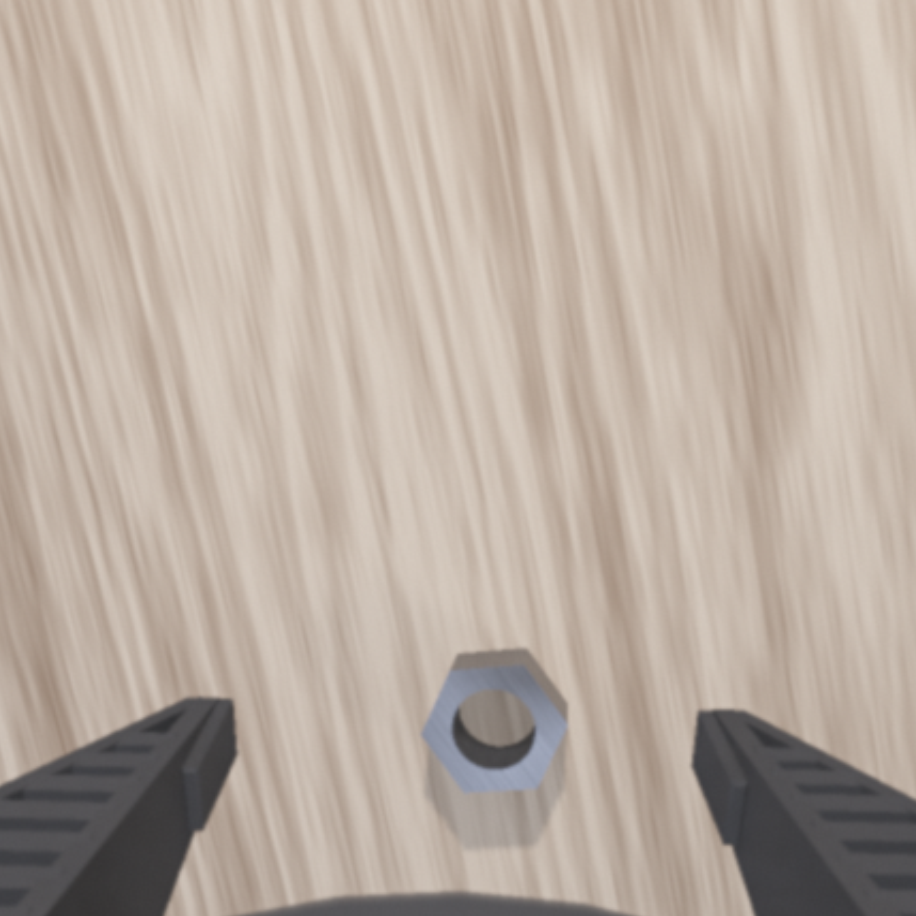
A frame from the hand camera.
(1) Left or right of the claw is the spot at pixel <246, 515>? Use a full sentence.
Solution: Compared with the jaws, the spot at pixel <246, 515> is off to the left.
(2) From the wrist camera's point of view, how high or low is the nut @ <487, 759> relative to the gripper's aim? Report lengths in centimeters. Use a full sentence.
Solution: Viewed through the wrist-mounted camera, the nut @ <487, 759> is displaced vertically from the gripper's boresight by 3.2 cm down.
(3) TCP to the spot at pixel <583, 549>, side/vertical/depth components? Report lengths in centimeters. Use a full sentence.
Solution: The displacement from the fingertips to the spot at pixel <583, 549> in the end-effector frame is 2.4 cm right, 0.9 cm up and 5.9 cm forward.
